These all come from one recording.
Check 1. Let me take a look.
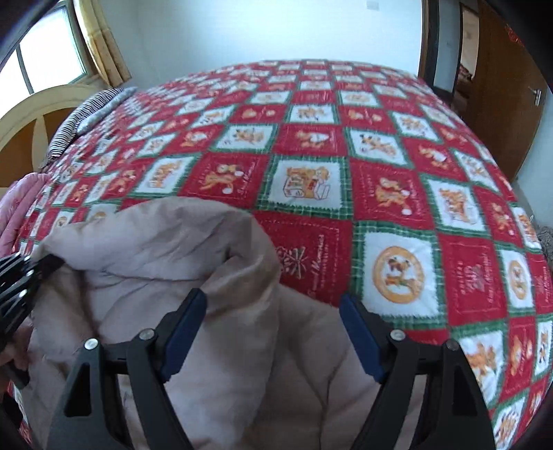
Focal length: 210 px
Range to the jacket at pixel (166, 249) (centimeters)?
Depth: 14.2 cm.
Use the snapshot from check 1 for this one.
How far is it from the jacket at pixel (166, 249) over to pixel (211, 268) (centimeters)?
The distance is about 3.7 cm.
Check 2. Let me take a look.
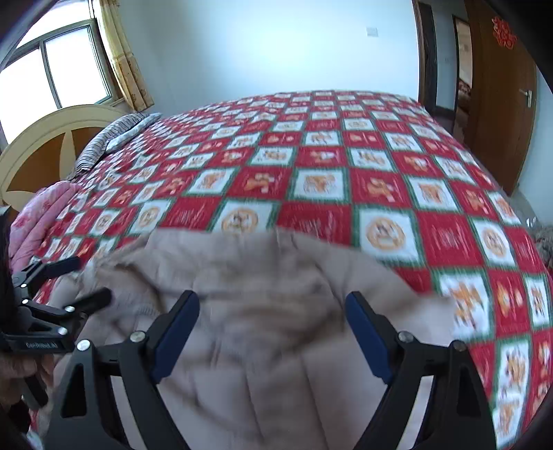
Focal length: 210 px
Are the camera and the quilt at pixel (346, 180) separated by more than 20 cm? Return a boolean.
True
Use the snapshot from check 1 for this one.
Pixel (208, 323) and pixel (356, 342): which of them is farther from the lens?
The more distant is pixel (208, 323).
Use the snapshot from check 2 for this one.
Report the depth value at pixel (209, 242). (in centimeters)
Estimated at 23.1 cm.
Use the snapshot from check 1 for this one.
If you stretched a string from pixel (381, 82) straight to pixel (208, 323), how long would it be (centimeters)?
Best guess: 66.3 cm.
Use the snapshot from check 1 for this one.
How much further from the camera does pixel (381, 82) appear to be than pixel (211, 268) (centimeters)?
Looks like 26.5 cm.
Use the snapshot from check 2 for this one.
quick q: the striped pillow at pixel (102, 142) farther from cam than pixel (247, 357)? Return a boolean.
True
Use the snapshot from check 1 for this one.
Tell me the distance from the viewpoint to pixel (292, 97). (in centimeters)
37.2 cm.
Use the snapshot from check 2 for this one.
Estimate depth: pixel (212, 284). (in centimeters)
It's 19.3 cm away.
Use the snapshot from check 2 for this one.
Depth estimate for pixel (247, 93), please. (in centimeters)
165.7 cm, roughly.
